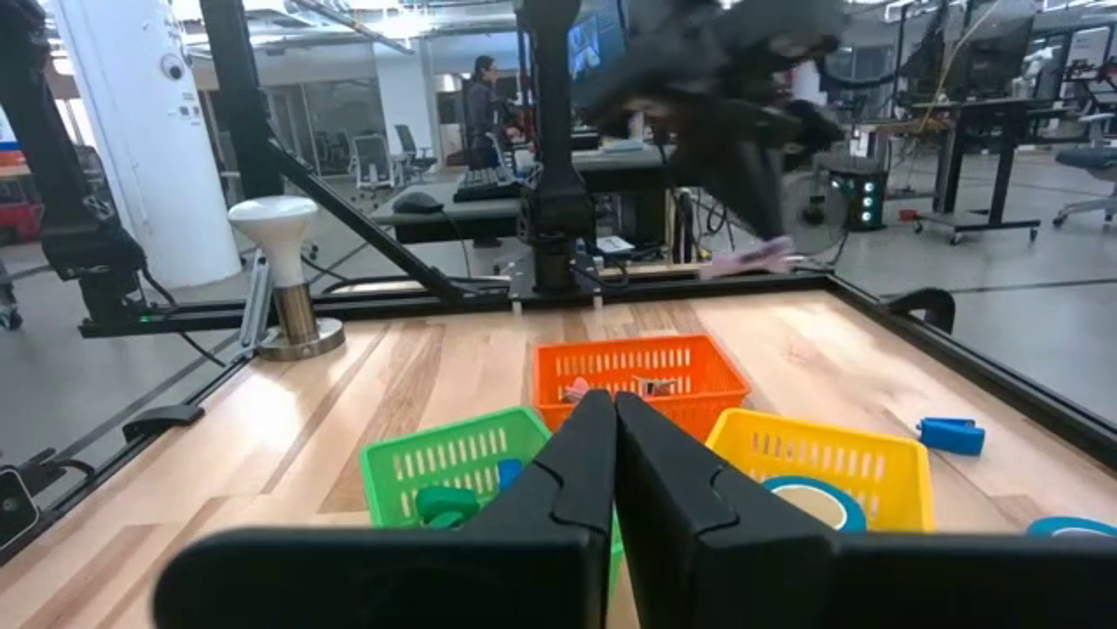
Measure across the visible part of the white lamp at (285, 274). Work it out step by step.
Physical size ≈ 18.0 cm
Endpoints: (270, 199), (303, 358)
Apparent size = √((303 − 270)² + (358 − 199)²) = 162 px
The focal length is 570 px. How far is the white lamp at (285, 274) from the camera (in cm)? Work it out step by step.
Distance = focal length × physical size ÷ apparent size = 570 × 18.0 ÷ 162 = 63.3 cm
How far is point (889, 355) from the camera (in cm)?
55.8
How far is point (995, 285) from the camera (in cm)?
272.4
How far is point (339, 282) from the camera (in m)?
0.878
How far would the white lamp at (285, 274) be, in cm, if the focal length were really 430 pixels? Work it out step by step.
Distance = focal length × physical size ÷ apparent size = 430 × 18.0 ÷ 162 = 47.8 cm
